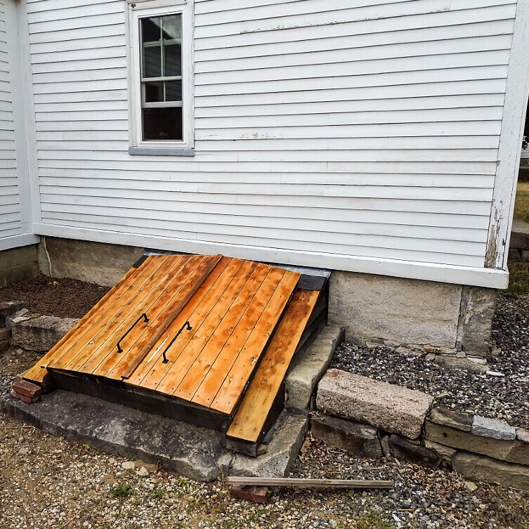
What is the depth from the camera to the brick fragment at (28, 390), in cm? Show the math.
Edges: (12, 384), (40, 397)
Actual size parallel to the image plane ≈ 21.0 cm
Size in the image = √((40 - 12)² + (397 - 384)²) = 31 px
Focal length ≈ 500 px
Depth = focal length · actual size / size in the image = 500 · 21.0 / 31 = 338.7 cm
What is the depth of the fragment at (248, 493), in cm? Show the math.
Edges: (229, 492), (268, 495)
Actual size parallel to the image plane ≈ 20.2 cm
Size in the image = √((268 - 229)² + (495 - 492)²) = 39 px
Depth = focal length · actual size / size in the image = 500 · 20.2 / 39 = 259.0 cm
